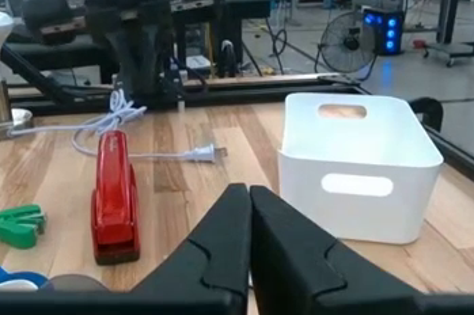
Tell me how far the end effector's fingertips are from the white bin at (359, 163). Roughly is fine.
0.29 meters
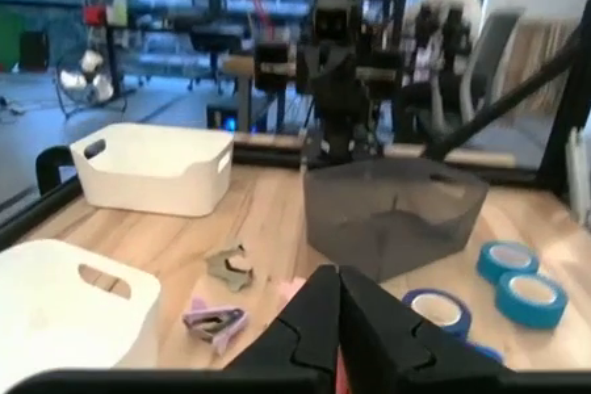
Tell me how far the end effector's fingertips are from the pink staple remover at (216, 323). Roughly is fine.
0.28 meters
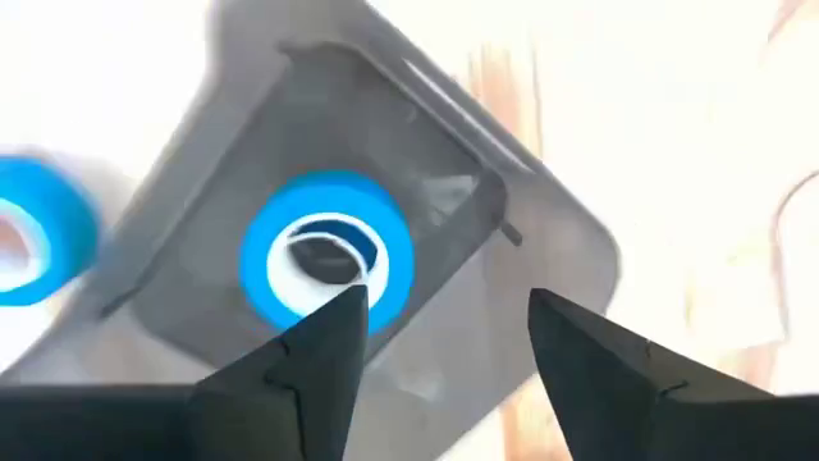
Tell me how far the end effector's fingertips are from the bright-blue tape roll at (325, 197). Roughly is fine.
0.06 meters
